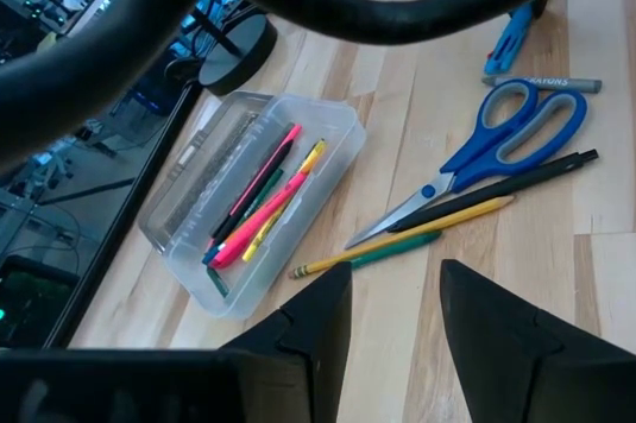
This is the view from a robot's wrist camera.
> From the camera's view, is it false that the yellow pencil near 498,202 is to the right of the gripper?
no
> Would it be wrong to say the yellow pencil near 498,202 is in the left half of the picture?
yes
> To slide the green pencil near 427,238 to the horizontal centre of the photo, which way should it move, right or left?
left
